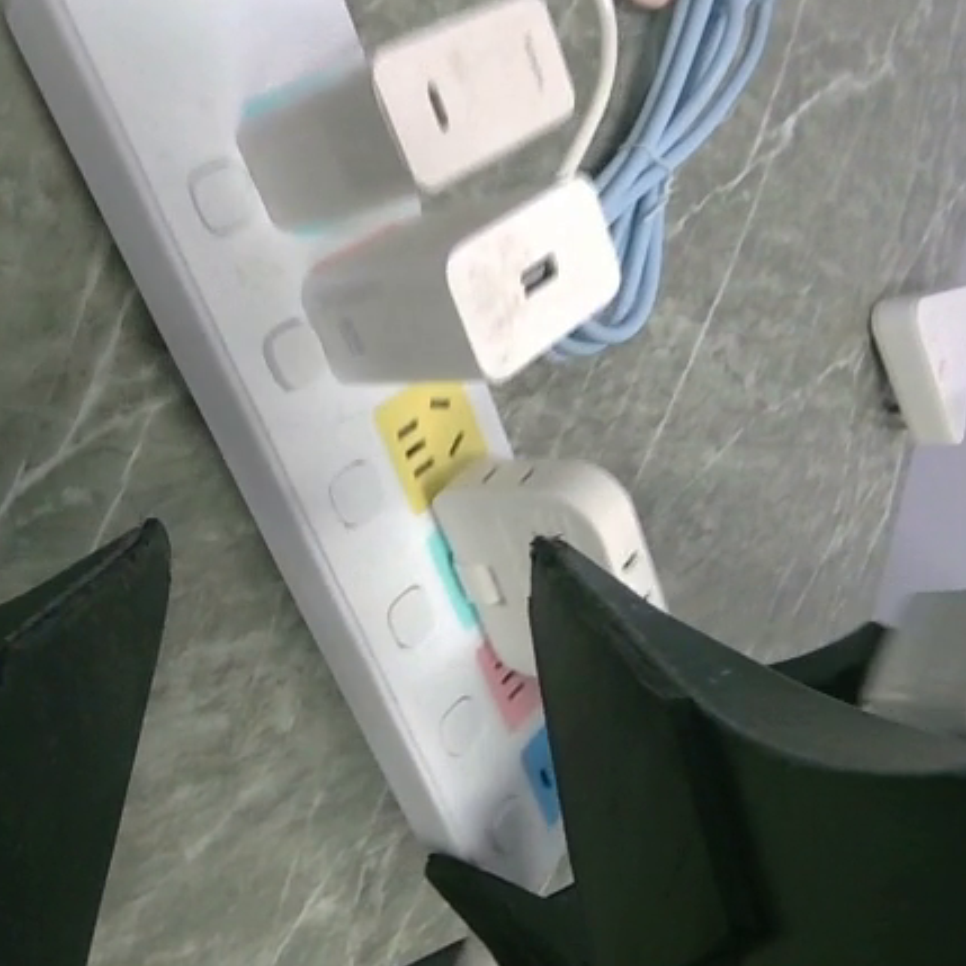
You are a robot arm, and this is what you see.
Prompt: If the frame were rotated by two half-turns, where would the power strip sit relative to the plug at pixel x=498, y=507, right or left?
Response: Left

Prompt: In the picture, is moving to the power strip from the centre a move towards or away from the right edge?
Response: Away from

Prompt: If a gradient fades the image to black at its bottom edge, which of the plug or the power strip would be dimmed more?
Response: The plug

Prompt: After mirroring the image top-to-bottom, which would appear higher, the white adapter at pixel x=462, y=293 or the plug?
Response: The plug

